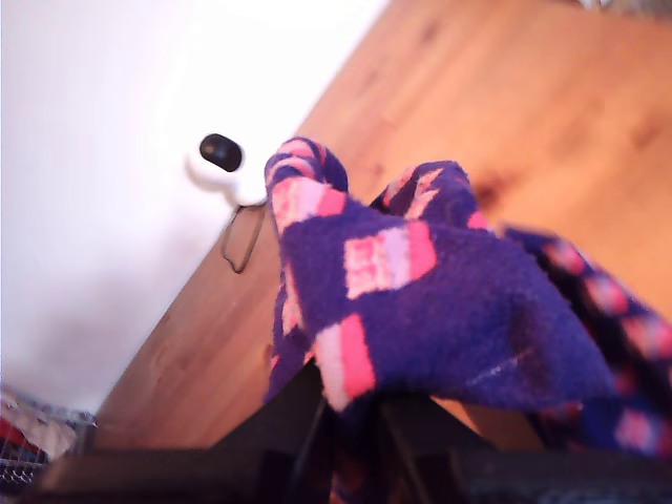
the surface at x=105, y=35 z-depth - 56cm
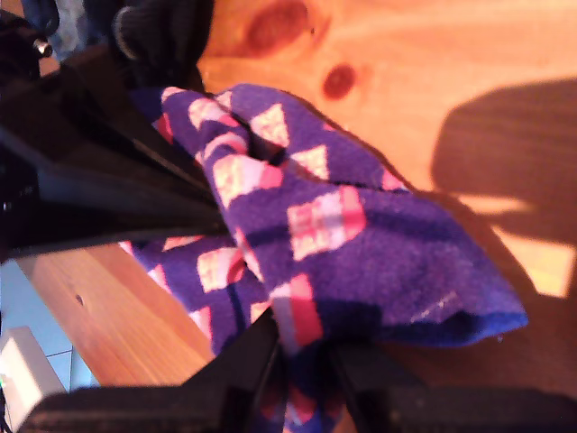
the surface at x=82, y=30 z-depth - 23cm
